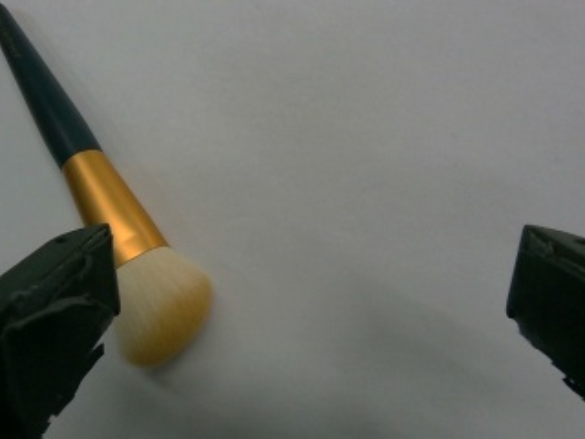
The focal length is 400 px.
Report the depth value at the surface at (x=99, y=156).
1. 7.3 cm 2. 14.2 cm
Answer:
2
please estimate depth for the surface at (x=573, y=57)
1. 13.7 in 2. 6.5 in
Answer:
2
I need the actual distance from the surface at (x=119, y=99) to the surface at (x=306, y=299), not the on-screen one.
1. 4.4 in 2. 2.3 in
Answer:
1
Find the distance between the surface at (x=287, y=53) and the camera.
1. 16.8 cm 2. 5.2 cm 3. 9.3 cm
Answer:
1
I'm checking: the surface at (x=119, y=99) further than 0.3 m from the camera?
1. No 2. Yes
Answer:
1
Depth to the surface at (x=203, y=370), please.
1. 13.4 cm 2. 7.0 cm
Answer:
1
